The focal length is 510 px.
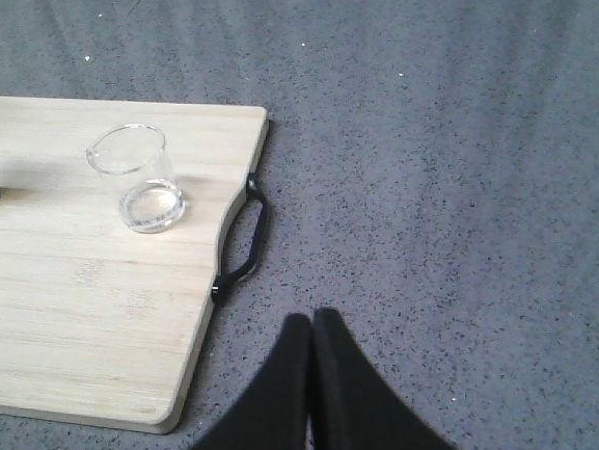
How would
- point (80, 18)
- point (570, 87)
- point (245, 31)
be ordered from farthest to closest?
point (80, 18)
point (245, 31)
point (570, 87)

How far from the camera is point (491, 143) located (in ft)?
1.373

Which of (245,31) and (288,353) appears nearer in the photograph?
(288,353)

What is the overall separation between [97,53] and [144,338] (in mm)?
384

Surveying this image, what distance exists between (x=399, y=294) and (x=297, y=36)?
348 millimetres

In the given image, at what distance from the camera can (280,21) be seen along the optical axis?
584 mm

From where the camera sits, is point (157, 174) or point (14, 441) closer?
point (14, 441)

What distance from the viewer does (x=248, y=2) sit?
2.031ft

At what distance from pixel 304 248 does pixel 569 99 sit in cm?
28.6

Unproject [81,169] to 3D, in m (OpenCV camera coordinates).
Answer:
(-0.173, -0.044, 0.410)

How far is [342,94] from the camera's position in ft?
1.579

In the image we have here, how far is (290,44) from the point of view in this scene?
0.550 meters

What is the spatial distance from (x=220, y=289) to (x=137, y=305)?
51 mm

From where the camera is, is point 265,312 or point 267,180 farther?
point 267,180

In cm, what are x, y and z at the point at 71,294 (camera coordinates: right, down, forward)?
(-14.4, 4.4, 32.9)

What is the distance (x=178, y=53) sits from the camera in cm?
55.2

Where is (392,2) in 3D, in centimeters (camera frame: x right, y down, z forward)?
(11.1, -26.3, 59.5)

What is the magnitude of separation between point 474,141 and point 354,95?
12.3 centimetres

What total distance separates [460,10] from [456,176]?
27.6cm

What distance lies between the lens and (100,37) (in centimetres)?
58.4

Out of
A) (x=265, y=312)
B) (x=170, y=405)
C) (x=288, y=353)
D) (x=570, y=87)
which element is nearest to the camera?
(x=288, y=353)

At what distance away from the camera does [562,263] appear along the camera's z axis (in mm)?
336

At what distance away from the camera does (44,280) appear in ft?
1.110
